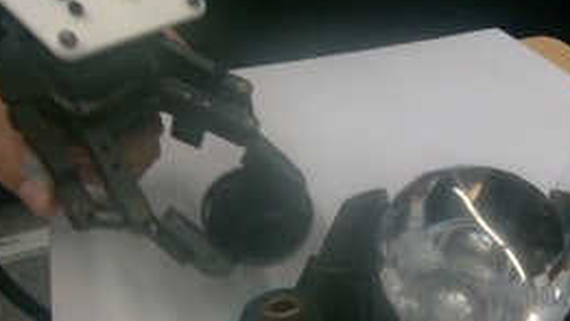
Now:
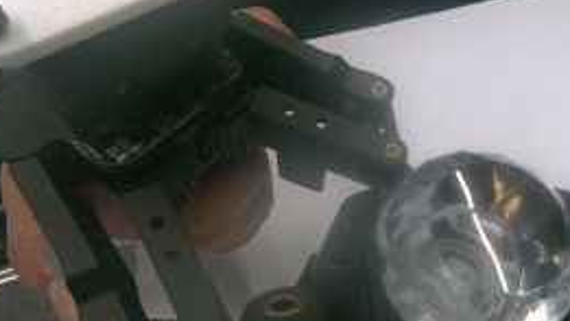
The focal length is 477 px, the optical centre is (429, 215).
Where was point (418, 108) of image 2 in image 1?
[328, 141]
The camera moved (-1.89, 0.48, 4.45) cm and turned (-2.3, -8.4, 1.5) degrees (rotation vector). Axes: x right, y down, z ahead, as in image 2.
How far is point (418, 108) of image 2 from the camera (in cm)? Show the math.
In image 1: (328, 141)
Lens distortion: small
Without the rotation = (328, 141) rotated by (2.3, 8.4, -1.5) degrees = (397, 125)
Parallax in x = 397 − 418 = -21 px
Pixels from centre = 397 − 429 = -32 px
Depth = (focal length × move right − pixels from centre × move ahead) ÷ parallax = (477 × (-1.89) − (-32) × 4.45) ÷ (-21) = (-901.53 − (-142.4)) ÷ (-21) = -759.13 ÷ (-21) = 36.1 cm
